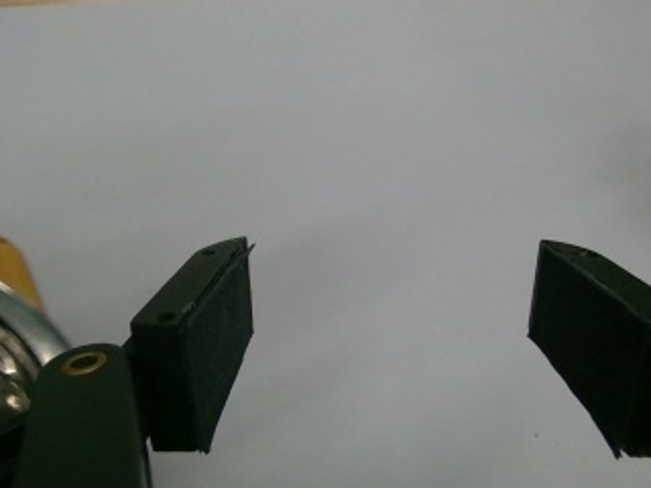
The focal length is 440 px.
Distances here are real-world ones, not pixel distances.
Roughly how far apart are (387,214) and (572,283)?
134 mm

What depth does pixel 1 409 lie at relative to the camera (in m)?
0.14

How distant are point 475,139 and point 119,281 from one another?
20.2 cm

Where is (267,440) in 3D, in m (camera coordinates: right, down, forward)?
(-0.020, 0.070, 0.158)

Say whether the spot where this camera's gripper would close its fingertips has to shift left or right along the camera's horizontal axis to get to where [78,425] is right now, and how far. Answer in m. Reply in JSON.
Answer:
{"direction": "left", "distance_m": 0.049}

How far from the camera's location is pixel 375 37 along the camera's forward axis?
275mm

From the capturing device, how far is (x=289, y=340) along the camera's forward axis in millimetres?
176

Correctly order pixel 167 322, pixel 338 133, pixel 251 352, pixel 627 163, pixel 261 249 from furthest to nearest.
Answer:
1. pixel 627 163
2. pixel 338 133
3. pixel 261 249
4. pixel 251 352
5. pixel 167 322

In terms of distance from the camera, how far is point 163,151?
7.92 inches

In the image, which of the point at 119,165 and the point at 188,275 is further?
the point at 119,165

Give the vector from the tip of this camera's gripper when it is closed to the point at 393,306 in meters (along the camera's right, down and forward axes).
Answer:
(0.013, 0.020, 0.082)

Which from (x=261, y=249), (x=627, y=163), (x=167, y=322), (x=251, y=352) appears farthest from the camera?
(x=627, y=163)

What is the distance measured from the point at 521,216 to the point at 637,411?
184mm

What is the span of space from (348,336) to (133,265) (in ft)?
0.29

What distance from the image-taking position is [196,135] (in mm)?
209

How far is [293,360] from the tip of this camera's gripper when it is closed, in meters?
0.08

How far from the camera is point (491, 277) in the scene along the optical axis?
0.704 feet

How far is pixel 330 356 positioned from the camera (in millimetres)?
177

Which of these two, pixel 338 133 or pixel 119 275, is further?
pixel 338 133

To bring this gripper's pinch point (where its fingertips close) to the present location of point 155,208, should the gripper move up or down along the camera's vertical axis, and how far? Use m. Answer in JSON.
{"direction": "up", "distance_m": 0.022}

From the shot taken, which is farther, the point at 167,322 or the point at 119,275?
the point at 119,275

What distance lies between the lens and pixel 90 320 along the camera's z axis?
162 millimetres

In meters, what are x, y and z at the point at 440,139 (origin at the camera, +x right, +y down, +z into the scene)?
(0.066, -0.060, 0.249)

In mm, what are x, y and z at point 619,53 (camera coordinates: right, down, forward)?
(244, -158, 348)

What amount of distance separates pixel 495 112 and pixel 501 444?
0.638 ft

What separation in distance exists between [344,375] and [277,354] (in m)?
0.03

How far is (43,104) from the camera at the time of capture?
198 millimetres
